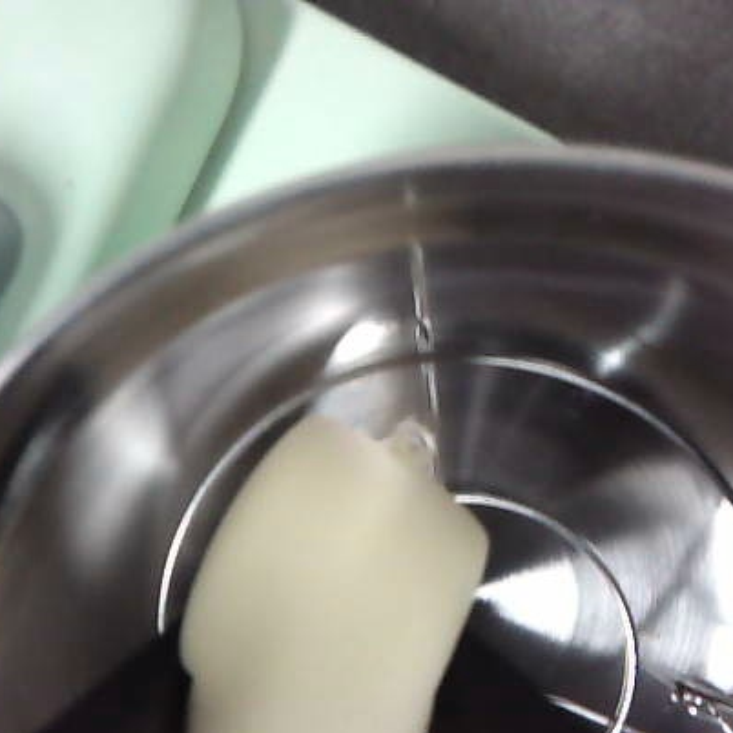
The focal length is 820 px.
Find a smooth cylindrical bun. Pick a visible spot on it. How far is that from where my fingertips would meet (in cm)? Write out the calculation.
Where the fingertips would meet: pixel (316, 632), depth ~ 12.3 cm
Smooth cylindrical bun: pixel (321, 666), depth ~ 9.2 cm
Ahead = object depth - fingertip depth = 9.2 - 12.3 = -3.1 cm
Right of the fingertips ~ 0.0 cm
Down from the fingertips ~ -0.4 cm
Distance = sqrt(ahead**2 + right**2 + down**2) = sqrt((-3.1)**2 + 0.0**2 + (-0.4)**2) = 3.1 cm
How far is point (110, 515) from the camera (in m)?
0.13
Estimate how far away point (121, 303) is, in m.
0.10
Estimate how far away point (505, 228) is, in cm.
10.8
